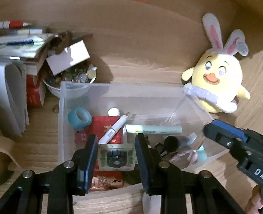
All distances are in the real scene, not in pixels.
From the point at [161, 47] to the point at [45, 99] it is 307mm.
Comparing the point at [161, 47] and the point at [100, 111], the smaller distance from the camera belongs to the point at [100, 111].
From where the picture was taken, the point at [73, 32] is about 245mm away.
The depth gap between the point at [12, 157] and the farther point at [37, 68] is 83mm.
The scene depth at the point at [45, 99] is 253mm.
